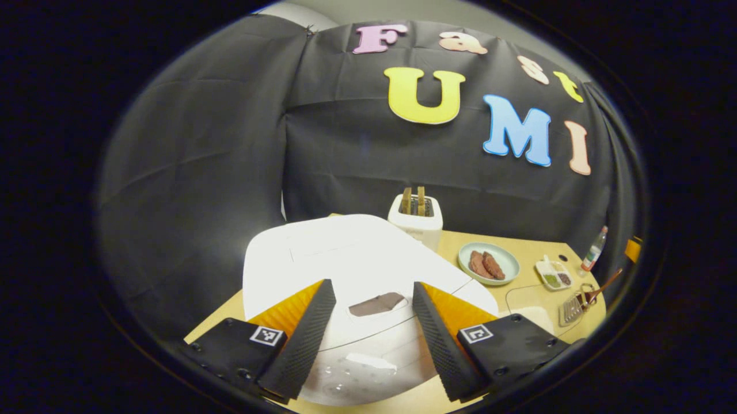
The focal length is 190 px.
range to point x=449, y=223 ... 75.3cm
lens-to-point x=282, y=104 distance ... 77.6cm
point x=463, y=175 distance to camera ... 66.1cm
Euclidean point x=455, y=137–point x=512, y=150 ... 25.2cm
